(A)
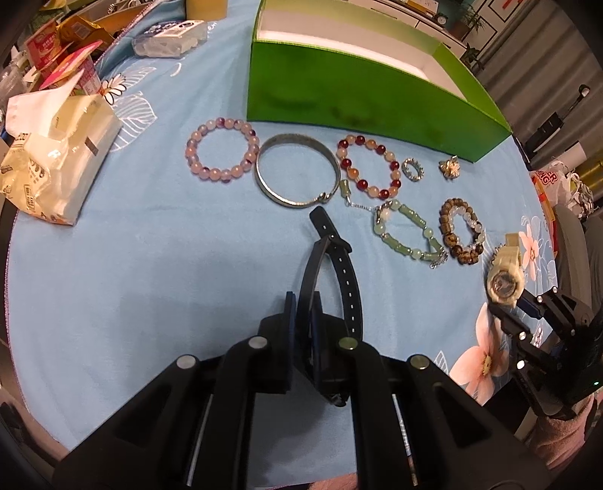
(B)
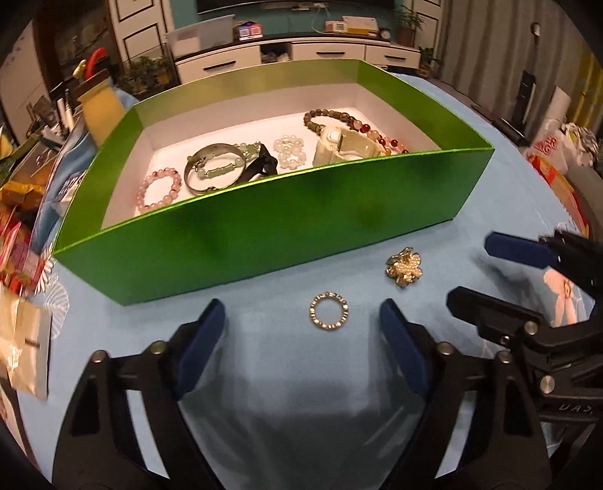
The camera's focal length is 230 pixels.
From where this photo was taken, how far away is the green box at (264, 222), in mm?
101 mm
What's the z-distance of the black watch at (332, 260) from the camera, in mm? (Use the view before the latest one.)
139 mm
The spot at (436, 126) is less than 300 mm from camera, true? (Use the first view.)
Yes
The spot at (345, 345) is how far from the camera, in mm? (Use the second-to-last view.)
74 mm
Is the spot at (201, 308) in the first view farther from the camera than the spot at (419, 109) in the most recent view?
No
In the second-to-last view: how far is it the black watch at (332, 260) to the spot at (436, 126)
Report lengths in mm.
161 mm
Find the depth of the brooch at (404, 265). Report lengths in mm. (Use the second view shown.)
128 mm
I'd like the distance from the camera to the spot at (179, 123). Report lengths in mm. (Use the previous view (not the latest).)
149 mm
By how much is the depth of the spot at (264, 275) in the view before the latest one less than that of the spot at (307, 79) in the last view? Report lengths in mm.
91 mm
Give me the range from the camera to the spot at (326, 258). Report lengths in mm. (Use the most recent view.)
148 mm
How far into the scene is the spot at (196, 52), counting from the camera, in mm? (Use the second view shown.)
1083 mm
